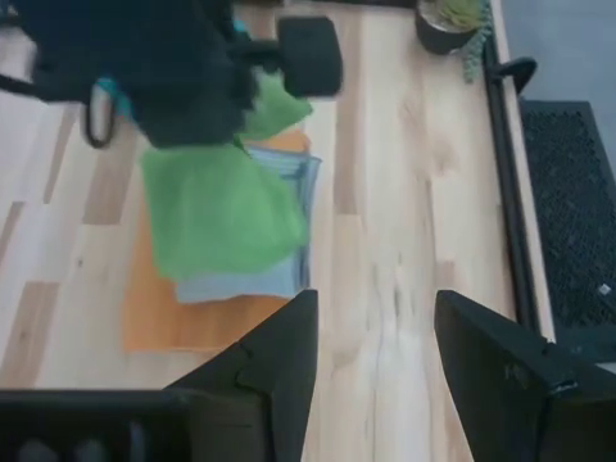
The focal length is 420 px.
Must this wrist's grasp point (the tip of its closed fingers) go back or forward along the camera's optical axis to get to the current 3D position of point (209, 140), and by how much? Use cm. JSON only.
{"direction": "forward", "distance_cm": 12.4}

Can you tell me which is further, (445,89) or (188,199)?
(445,89)

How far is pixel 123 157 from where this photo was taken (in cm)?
56.0

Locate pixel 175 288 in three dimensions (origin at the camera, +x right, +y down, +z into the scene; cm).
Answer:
(-14.0, 6.1, 45.1)

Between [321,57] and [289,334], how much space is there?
22.2 cm

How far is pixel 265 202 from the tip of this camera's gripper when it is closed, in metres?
0.205

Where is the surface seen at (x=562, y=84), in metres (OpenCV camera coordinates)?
(1.093, -0.631, 1.695)

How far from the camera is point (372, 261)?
511 millimetres

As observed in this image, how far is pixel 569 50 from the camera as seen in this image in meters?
1.767

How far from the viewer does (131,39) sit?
0.159 metres

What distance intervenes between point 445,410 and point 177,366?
0.987 ft

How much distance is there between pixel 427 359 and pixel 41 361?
16.80 inches

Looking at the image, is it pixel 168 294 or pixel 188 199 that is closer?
pixel 188 199

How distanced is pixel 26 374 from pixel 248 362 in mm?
509

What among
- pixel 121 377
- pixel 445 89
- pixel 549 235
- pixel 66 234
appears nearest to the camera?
pixel 121 377

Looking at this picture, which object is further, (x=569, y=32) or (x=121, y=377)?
(x=569, y=32)

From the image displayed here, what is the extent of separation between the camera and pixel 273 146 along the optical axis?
1.680 feet

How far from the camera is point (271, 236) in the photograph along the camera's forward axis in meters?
0.302

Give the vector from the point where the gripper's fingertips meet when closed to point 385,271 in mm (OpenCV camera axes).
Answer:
(78, 31, 399)

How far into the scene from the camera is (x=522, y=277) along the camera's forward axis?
49.1 centimetres

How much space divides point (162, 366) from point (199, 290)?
10.0 centimetres

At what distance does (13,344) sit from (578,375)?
22.05 inches

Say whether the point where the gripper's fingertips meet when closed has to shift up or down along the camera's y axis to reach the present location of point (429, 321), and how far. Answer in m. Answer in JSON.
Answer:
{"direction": "down", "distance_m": 0.089}

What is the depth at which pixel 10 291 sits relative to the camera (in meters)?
0.495

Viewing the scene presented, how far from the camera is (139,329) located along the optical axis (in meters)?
0.480

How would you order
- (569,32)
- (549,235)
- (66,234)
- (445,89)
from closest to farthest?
1. (66,234)
2. (445,89)
3. (549,235)
4. (569,32)

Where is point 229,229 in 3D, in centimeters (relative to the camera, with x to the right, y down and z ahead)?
(-5.7, -0.1, 30.8)
